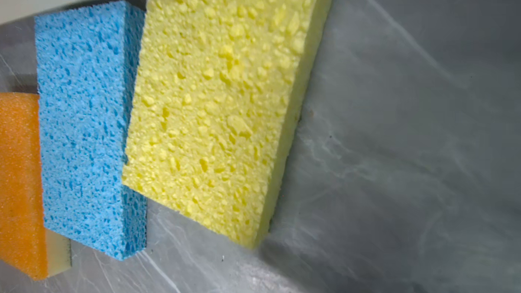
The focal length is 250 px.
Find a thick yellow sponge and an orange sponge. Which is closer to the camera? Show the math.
Thick yellow sponge: at (236, 17), depth: about 9.5 cm
Orange sponge: at (32, 248), depth: about 16.6 cm
Depths: 9.5 < 16.6
Closer to the camera: thick yellow sponge
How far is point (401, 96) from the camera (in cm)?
8.6
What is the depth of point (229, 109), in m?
0.100
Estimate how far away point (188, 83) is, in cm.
10.7
